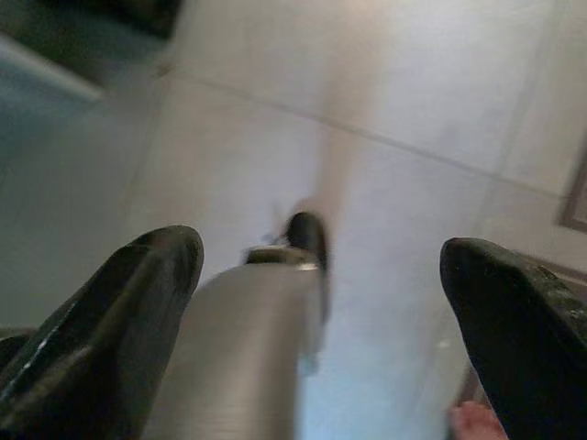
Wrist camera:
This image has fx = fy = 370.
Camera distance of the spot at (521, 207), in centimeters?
around 58.1 centimeters
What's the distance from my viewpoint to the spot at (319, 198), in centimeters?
around 62.7 centimeters
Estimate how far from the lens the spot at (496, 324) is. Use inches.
around 3.0 inches
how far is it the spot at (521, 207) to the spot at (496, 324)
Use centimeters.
around 59.7 centimeters
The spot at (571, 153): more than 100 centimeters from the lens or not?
no
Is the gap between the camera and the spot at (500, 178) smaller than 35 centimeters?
no
